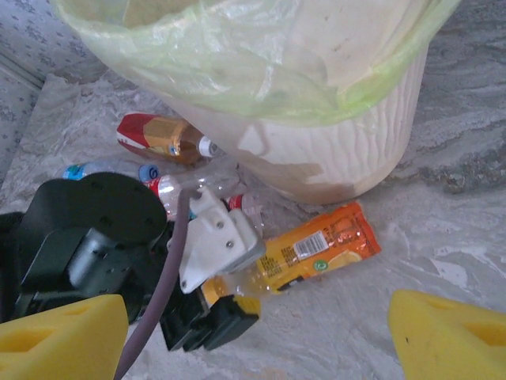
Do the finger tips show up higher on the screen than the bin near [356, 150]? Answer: No.
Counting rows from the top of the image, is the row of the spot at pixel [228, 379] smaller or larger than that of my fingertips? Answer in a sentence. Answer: The row number is larger for the spot at pixel [228, 379].
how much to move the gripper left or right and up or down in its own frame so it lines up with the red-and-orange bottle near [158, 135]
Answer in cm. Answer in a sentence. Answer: Aligning the claw with the red-and-orange bottle near [158, 135] in the gripper's own frame takes 14.4 centimeters to the left and 5.2 centimeters down.
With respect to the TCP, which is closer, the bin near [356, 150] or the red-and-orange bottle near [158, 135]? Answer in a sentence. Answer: Of the bin near [356, 150] and the red-and-orange bottle near [158, 135], the manipulator's fingertips sit nearer to the bin.
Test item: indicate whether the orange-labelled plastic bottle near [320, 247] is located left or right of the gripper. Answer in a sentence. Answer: From the hand's current position, the orange-labelled plastic bottle near [320, 247] is to the right.
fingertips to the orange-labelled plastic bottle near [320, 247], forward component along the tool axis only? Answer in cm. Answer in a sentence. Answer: Measured along the approach axis, the fingertips are short of the orange-labelled plastic bottle near [320, 247] by 18.7 centimeters.
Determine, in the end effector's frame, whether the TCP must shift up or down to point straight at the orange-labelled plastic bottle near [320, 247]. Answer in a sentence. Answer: To aim directly at the orange-labelled plastic bottle near [320, 247], the end effector must shift, in its own frame, down.
